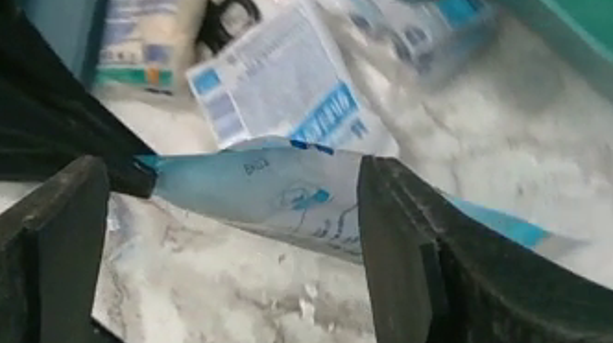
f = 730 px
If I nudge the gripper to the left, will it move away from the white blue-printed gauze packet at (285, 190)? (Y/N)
Y
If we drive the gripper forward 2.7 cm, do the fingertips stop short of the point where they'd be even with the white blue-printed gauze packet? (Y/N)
Y
